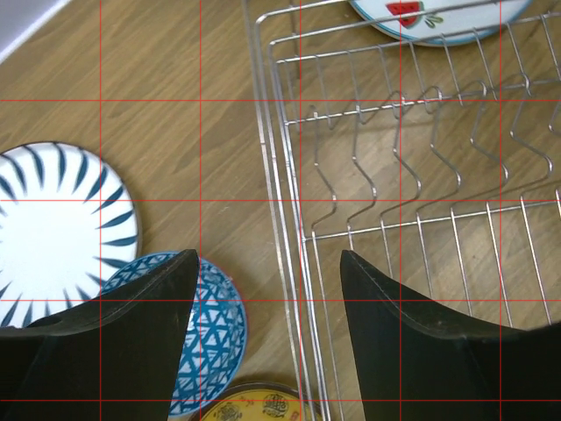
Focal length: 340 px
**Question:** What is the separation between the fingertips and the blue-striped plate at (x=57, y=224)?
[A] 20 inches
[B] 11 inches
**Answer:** B

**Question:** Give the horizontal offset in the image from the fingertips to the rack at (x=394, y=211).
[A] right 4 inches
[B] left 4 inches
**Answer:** A

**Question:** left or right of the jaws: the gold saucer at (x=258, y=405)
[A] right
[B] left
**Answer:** B

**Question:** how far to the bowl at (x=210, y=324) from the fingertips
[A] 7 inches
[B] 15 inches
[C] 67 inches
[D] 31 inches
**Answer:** A

